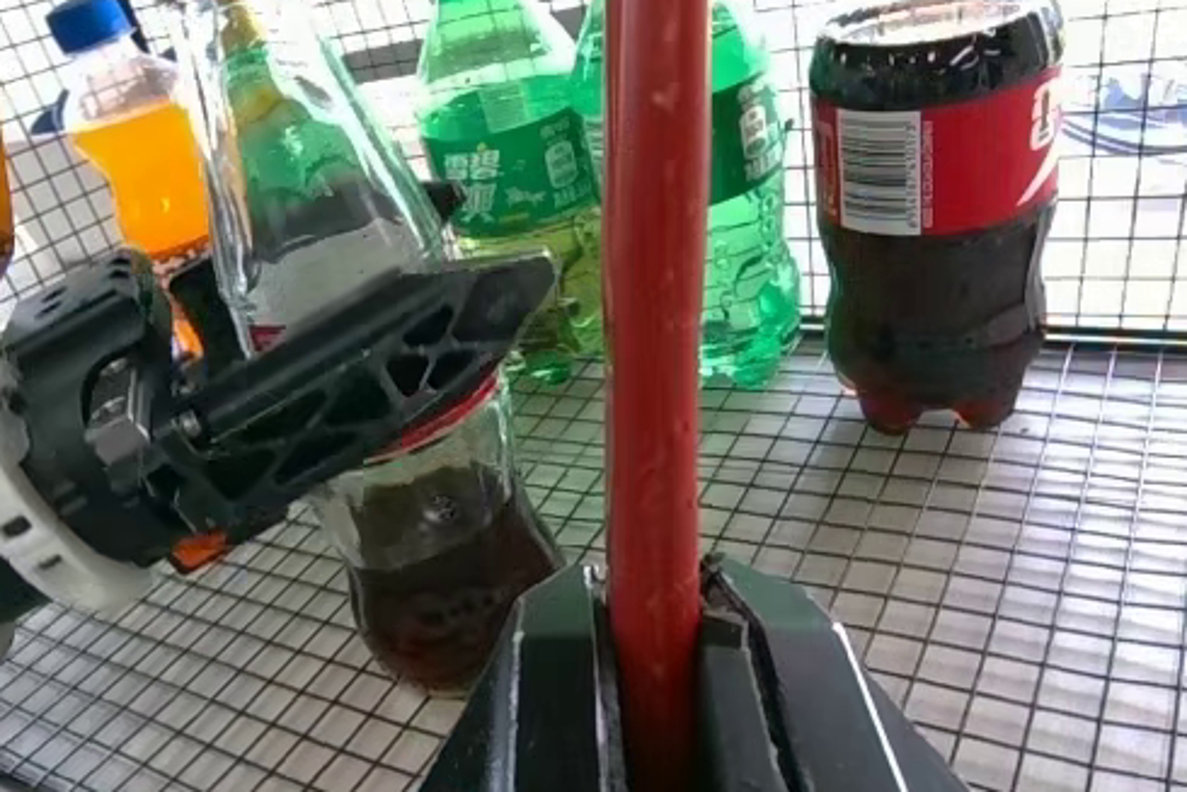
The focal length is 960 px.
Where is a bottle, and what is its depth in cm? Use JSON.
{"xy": [500, 129], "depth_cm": 30.7}
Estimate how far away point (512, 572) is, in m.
0.232
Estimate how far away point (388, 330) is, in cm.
17.5
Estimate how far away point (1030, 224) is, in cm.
24.6
